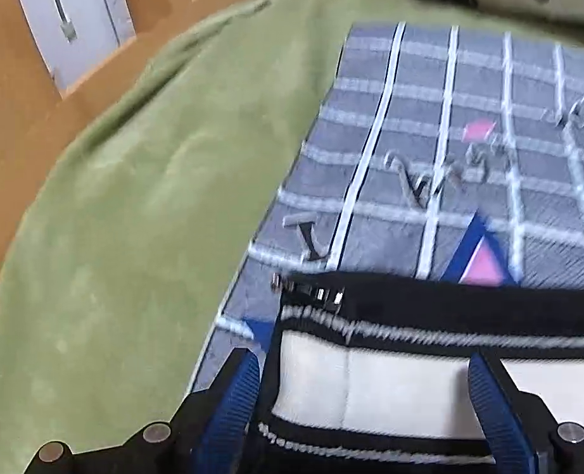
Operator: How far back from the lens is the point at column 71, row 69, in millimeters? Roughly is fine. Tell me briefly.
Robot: The depth of the point at column 71, row 69 is 976mm.
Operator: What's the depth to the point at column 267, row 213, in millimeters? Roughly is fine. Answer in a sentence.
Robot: The point at column 267, row 213 has a depth from the camera of 198mm.
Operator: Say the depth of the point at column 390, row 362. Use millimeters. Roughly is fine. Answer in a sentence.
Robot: As far as I can tell, the point at column 390, row 362 is 127mm from the camera.
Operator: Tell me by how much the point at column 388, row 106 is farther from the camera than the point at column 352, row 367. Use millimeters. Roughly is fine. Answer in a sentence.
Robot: Depth-wise, the point at column 388, row 106 exceeds the point at column 352, row 367 by 117mm.
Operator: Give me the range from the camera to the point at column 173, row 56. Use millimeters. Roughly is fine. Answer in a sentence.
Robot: Looking through the camera, the point at column 173, row 56 is about 362mm away.
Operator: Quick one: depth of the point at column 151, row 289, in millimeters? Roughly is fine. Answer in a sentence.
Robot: Looking through the camera, the point at column 151, row 289 is about 187mm away.
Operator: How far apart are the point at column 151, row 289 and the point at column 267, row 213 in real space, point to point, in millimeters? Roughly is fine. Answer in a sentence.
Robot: Measured in 3D, the distance from the point at column 151, row 289 to the point at column 267, row 213 is 70mm.
